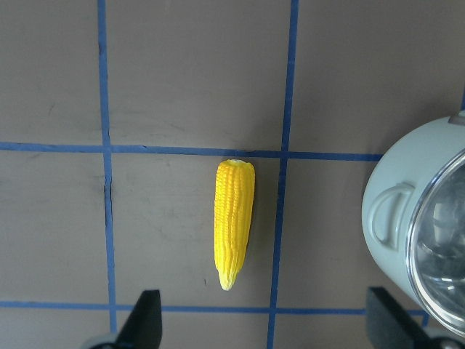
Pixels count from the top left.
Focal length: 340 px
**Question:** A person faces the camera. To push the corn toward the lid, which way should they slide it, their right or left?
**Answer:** Left

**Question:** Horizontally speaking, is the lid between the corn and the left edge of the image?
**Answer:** No

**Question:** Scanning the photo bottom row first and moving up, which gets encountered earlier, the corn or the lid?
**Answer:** The lid

